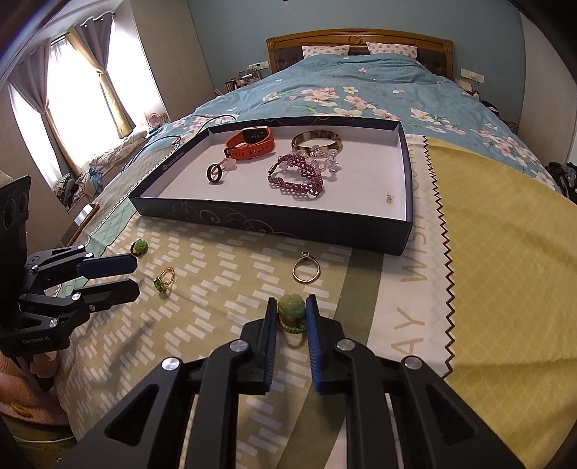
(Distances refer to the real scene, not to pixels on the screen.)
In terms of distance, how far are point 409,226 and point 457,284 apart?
0.055m

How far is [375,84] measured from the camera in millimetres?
823

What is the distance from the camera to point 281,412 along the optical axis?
0.303 ft

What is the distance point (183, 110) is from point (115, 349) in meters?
2.727

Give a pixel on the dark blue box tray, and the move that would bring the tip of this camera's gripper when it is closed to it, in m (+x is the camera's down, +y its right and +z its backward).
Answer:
(289,220), offset (-0.056, -0.002, -0.021)

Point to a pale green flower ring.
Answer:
(293, 309)

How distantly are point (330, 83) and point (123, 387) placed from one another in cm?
104.3

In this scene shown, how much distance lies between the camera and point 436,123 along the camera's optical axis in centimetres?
49.4

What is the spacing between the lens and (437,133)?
41.5cm

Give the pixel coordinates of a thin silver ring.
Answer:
(305, 271)

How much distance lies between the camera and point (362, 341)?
109 millimetres

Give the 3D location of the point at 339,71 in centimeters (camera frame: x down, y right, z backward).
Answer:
(-106.0, 29.4, -97.7)

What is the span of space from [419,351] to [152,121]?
2832 millimetres

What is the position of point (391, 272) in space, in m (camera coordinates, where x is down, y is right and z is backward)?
(0.015, 0.066, -0.132)

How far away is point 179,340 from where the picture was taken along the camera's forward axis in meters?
0.128

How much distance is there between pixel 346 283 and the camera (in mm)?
134

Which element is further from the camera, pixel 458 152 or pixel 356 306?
pixel 458 152

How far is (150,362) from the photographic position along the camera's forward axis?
11.8 cm

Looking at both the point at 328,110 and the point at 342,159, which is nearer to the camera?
the point at 342,159

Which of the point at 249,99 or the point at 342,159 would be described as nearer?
the point at 342,159
